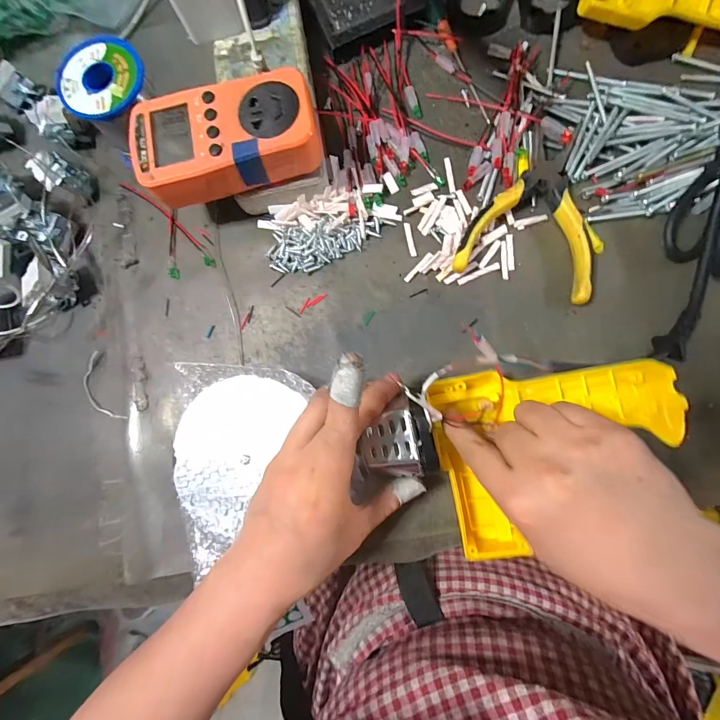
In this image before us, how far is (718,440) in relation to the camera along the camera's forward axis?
0.821ft

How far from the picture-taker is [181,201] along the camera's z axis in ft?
0.839

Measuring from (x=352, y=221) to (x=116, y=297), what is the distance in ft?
0.690

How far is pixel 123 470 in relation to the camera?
0.277m

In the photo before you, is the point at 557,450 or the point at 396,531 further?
the point at 396,531

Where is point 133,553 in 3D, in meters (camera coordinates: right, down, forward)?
(-0.170, 0.145, 0.261)

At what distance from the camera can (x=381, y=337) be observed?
0.274 m

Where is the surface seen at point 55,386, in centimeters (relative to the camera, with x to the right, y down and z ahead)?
(-26.4, 2.3, 30.2)

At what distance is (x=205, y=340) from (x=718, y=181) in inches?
15.99

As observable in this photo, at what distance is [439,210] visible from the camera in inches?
11.00

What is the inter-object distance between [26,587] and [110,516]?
9.8 cm

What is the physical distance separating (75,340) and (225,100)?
0.229 meters

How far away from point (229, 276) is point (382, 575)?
0.998ft

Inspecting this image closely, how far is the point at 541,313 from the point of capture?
10.46 inches

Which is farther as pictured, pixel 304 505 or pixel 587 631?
pixel 587 631

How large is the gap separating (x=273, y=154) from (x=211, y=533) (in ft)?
0.872

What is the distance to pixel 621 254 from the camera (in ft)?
0.869

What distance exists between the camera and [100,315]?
0.984ft

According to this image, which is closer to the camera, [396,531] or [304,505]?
[304,505]

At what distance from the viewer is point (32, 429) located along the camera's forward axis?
0.292 m

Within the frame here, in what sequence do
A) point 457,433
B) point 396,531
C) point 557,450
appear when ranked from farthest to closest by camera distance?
point 396,531 > point 457,433 > point 557,450

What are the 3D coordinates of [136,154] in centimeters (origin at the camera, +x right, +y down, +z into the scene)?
(-15.4, -14.1, 24.0)

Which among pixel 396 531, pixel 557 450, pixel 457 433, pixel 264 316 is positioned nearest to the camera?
pixel 557 450
